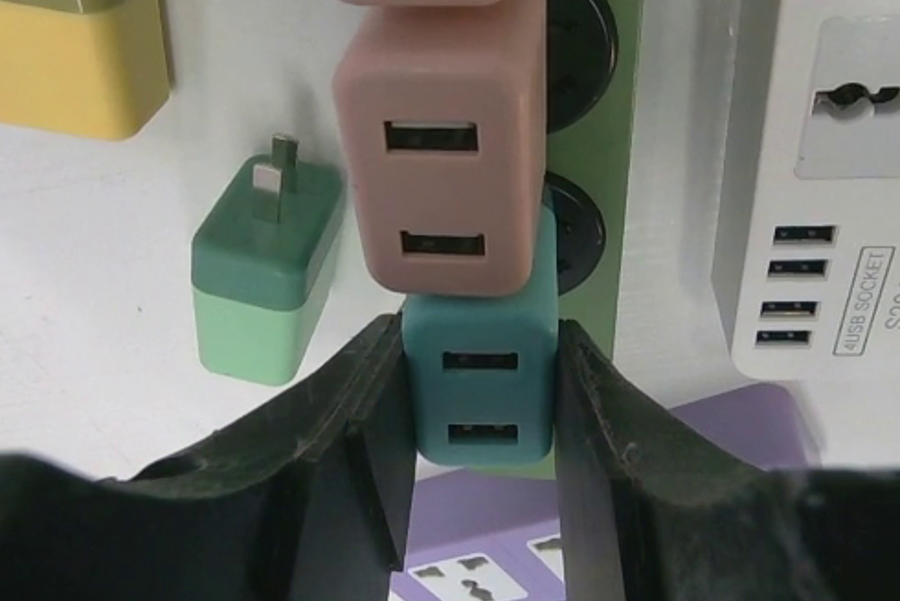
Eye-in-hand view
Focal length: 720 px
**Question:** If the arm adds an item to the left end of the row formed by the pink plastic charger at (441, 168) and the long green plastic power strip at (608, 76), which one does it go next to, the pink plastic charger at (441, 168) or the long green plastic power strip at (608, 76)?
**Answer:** the pink plastic charger

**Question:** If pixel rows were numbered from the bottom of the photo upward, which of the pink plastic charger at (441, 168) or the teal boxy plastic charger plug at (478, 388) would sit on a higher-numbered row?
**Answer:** the pink plastic charger

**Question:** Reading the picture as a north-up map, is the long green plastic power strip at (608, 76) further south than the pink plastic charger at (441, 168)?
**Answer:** no

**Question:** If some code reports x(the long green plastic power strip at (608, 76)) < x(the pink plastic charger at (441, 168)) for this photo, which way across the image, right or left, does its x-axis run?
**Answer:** left

